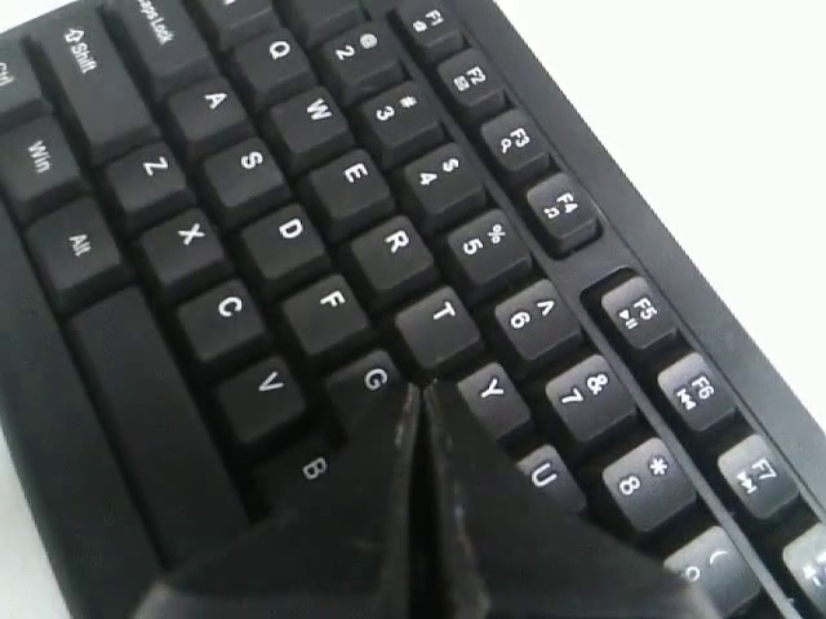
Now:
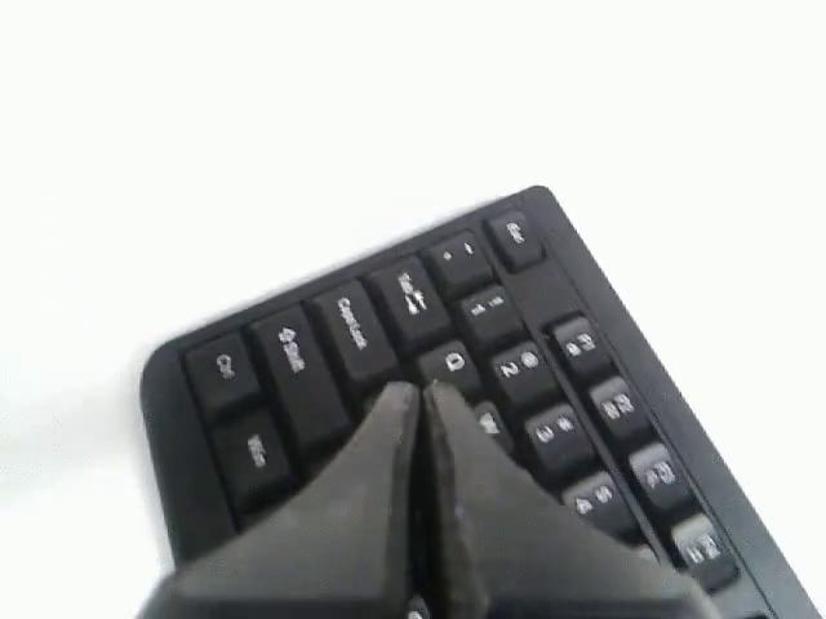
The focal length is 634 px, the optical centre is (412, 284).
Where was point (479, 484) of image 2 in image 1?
on the gripper
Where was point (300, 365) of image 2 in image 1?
[90, 65]
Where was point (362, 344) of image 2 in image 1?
[166, 39]
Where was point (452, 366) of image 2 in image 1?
[276, 55]
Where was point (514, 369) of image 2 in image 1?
[350, 53]
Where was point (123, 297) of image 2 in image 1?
out of view
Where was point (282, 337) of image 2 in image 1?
[68, 38]
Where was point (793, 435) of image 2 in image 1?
[678, 120]
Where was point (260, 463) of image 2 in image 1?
[43, 171]
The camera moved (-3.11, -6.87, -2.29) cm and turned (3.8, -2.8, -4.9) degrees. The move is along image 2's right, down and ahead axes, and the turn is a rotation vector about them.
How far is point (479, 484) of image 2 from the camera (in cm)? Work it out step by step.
Match in image 1: it moves with the camera, so can't triangulate
Depth by eye ≈ 7.8 cm
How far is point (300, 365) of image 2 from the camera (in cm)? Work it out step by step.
Match in image 1: (90, 65)
Lens distortion: small
Corrected for the turn = (90, 65) rotated by (-3.8, 2.8, 4.9) degrees = (151, 91)
Parallax in y = 91 − 365 = -274 px
Pixels from centre = 91 − 284 = -193 px
Depth = (focal length × move down − pixels from centre × move ahead) / parallax = (634 × (-6.87) − (-193) × (-2.29)) / (-274) = (-4355.58 − 441.97) / (-274) = -4797.55 / (-274) = 17.5 cm
